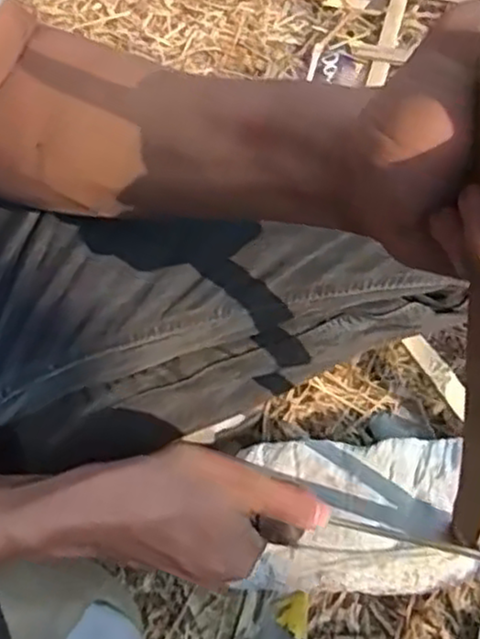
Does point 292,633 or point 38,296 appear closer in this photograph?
point 38,296

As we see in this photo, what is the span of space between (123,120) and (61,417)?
11.82 inches

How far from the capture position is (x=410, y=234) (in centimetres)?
21.5

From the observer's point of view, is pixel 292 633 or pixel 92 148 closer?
pixel 92 148

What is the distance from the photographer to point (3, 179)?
338mm

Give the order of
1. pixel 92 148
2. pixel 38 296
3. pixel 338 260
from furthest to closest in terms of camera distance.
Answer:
1. pixel 38 296
2. pixel 338 260
3. pixel 92 148

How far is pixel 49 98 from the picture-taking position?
1.029ft

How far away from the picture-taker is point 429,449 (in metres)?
0.56

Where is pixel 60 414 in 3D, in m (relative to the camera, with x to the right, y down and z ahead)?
(-0.124, 0.063, 0.538)

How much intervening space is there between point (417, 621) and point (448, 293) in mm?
317

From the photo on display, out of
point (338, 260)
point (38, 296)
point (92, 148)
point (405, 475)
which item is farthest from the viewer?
point (405, 475)

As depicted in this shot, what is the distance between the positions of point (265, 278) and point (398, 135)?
19.7cm

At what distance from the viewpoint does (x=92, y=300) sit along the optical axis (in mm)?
401

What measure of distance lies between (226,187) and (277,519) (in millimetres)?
239

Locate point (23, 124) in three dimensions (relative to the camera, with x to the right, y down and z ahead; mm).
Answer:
(-95, -88, 324)

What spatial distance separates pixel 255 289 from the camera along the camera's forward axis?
377 mm

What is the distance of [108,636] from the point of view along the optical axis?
1.881 ft

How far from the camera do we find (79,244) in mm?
395

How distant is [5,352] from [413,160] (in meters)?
0.30

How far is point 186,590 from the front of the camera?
0.60 metres

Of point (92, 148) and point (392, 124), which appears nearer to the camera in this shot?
point (392, 124)

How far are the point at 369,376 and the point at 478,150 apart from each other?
0.47 meters

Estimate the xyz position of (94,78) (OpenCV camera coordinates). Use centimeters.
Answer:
(-6.1, -10.5, 30.5)
